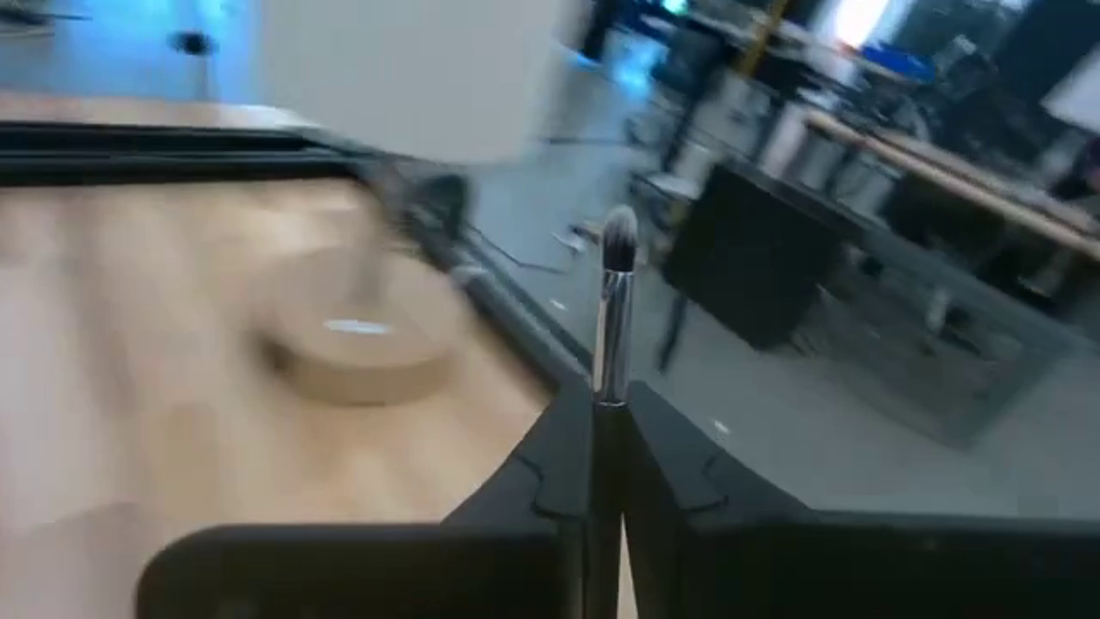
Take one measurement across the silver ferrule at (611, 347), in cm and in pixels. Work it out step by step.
True size ≈ 2.3 cm
Edge pixels: (609, 403), (616, 273)
Apparent size = √((616 − 609)² + (403 − 273)²) = 130 px
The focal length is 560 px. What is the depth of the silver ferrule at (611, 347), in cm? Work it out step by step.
Depth = focal length × true size ÷ apparent size = 560 × 2.3 ÷ 130 = 9.9 cm
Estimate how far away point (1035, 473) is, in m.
2.23
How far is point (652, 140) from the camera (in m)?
4.15
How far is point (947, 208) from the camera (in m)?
2.27
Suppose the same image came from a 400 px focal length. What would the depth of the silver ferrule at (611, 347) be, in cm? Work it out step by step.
Depth = focal length × true size ÷ apparent size = 400 × 2.3 ÷ 130 = 7.1 cm
